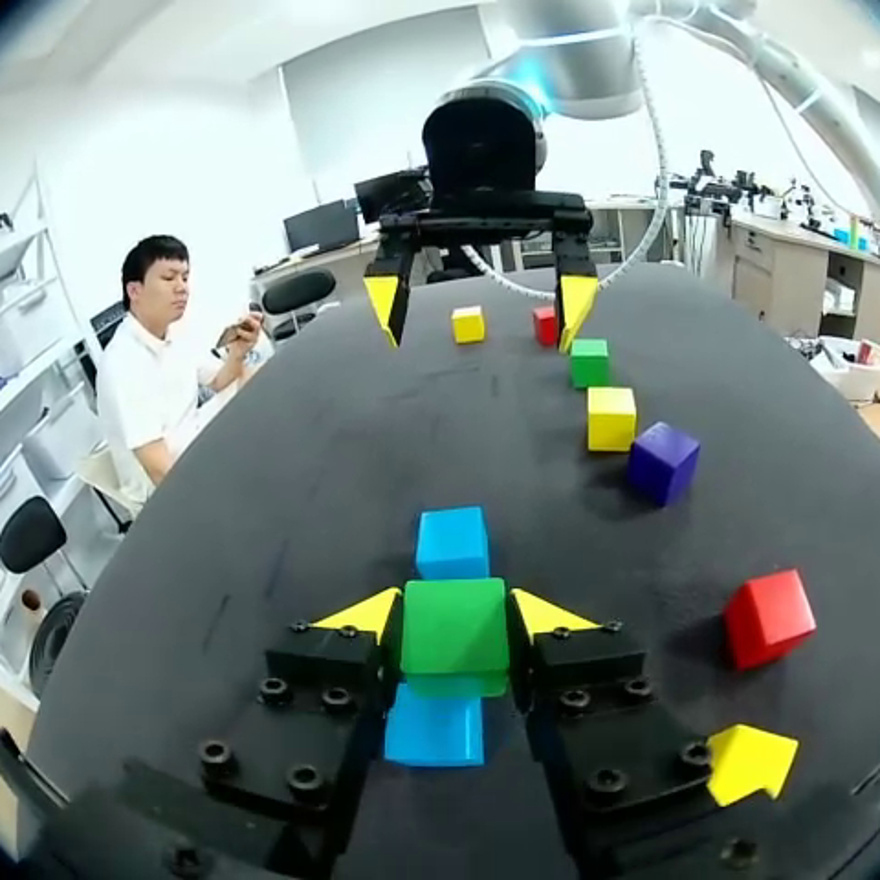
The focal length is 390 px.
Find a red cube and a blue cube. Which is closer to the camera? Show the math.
Red cube: pixel (752, 615), depth ≈ 10.8 cm
Blue cube: pixel (450, 541), depth ≈ 17.3 cm
Depths: 10.8 < 17.3
Closer: red cube
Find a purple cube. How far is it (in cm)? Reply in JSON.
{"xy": [662, 462], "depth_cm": 18.2}
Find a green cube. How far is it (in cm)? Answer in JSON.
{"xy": [589, 352], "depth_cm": 28.4}
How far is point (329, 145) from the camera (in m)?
2.343
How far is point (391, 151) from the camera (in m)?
2.385
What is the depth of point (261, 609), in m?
0.192
